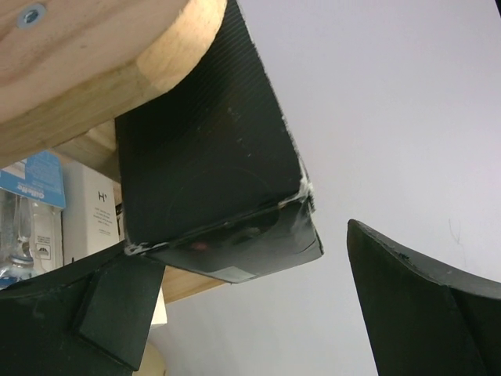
<question>How far does the black box at (218,205) sit from the gripper fingertips (centimeters)?</question>
<answer>6.8 cm</answer>
<question>Does the white box at (89,217) lie on the left-hand or right-hand side of the gripper?</question>
<answer>left</answer>
<question>How far is it from the fingertips to the metal screw at (34,13) (centimeters)?</question>
<answer>11.4 cm</answer>
